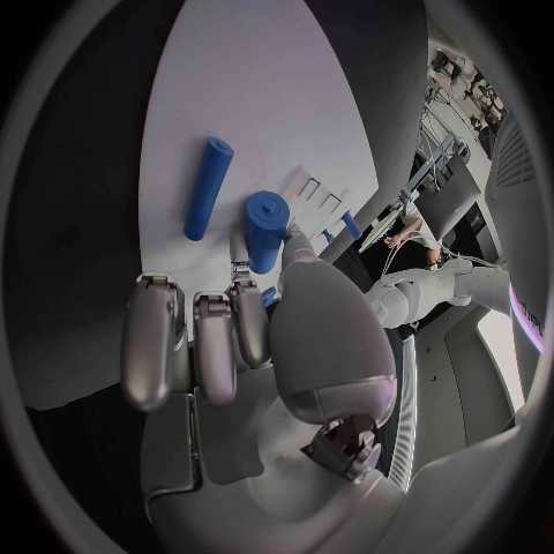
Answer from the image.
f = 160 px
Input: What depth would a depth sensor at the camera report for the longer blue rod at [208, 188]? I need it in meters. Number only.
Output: 0.067
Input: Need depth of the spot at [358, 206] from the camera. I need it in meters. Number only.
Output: 0.284
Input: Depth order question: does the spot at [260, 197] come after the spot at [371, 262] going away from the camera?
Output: no
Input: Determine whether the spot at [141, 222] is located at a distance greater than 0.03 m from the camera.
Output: yes
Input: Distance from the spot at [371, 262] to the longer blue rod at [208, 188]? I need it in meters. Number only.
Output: 2.835
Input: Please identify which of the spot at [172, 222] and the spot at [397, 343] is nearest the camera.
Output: spot at [172, 222]
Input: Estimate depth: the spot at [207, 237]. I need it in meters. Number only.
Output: 0.113
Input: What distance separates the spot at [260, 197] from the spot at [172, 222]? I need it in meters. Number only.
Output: 0.062
